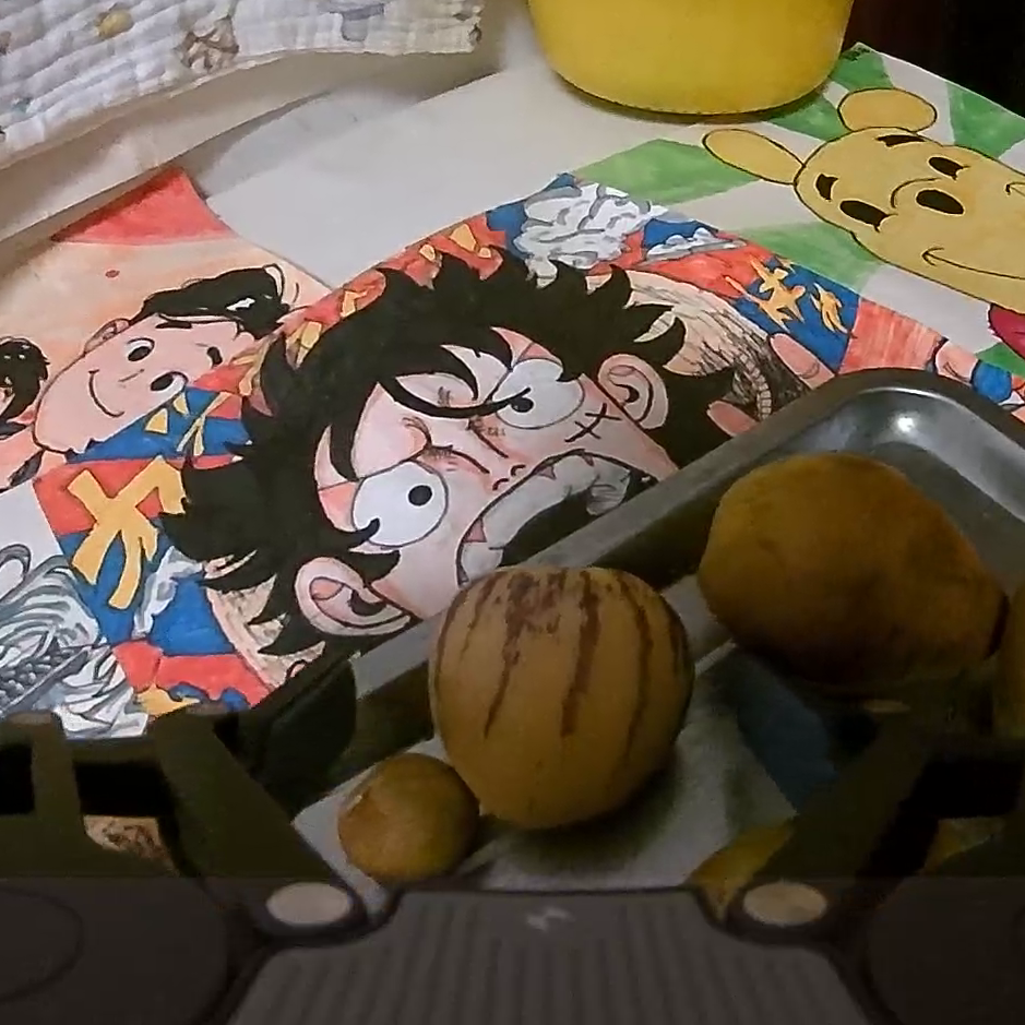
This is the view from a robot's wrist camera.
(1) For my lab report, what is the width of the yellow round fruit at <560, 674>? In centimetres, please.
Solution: Best guess: 4.9 centimetres.
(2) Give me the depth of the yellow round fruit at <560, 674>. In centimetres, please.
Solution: Roughly 14.1 centimetres from the viewpoint.
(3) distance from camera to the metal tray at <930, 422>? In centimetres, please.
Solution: Approximately 22.7 centimetres.
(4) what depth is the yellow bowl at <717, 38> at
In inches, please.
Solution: Close to 13.4 inches.
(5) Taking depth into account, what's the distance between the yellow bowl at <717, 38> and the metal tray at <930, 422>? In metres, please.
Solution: My estimate is 0.225 metres.
